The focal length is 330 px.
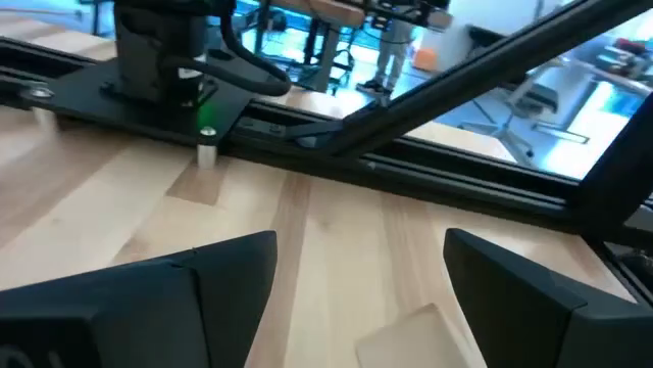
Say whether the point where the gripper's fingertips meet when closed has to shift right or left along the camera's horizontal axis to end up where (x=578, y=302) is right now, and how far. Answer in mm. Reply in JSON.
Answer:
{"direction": "right", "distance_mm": 36}

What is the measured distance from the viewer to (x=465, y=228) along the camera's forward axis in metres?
0.239

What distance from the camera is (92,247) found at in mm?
153

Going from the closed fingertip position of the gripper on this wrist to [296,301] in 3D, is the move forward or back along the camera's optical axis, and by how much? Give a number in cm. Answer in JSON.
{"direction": "forward", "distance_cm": 4.7}

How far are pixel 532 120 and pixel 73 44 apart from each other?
3.742 metres

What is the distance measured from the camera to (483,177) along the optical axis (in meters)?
0.298

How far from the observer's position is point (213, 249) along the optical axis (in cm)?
8.4

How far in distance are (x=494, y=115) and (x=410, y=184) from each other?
11.145 ft

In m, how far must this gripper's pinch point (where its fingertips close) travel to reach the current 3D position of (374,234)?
0.103

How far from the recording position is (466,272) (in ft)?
0.298

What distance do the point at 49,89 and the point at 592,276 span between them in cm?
39.3

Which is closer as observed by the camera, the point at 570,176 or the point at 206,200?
the point at 206,200

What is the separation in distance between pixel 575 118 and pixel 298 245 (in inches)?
154.28

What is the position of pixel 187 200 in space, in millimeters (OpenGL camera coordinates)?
(-84, -8, -195)

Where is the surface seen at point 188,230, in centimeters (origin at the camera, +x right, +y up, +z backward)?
(-7.6, -2.3, -17.6)

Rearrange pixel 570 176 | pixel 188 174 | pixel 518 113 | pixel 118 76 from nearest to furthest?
pixel 188 174, pixel 118 76, pixel 570 176, pixel 518 113

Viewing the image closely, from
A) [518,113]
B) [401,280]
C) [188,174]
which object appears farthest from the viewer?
[518,113]

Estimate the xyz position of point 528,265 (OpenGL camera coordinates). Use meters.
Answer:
(0.047, -0.018, -0.077)

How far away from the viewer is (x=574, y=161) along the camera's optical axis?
2867mm

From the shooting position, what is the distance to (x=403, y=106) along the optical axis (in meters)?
0.233

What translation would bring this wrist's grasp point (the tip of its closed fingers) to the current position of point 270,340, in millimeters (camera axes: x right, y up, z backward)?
(-35, -45, -28)

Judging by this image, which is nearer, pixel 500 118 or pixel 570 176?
pixel 570 176

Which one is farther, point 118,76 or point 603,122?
point 603,122

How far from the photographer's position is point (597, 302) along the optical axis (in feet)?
0.198

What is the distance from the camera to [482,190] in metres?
0.264

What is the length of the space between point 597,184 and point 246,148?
276 millimetres

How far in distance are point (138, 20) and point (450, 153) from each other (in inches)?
10.08
